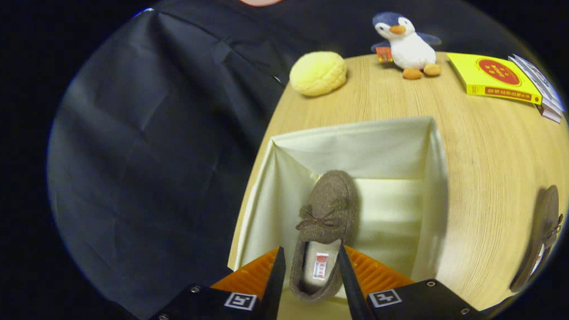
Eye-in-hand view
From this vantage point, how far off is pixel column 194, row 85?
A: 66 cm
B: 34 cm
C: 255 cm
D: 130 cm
A: 66 cm

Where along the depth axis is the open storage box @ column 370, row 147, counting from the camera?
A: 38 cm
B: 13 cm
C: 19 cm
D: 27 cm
C: 19 cm

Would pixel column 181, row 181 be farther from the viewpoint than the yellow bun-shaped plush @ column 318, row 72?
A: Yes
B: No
A: Yes

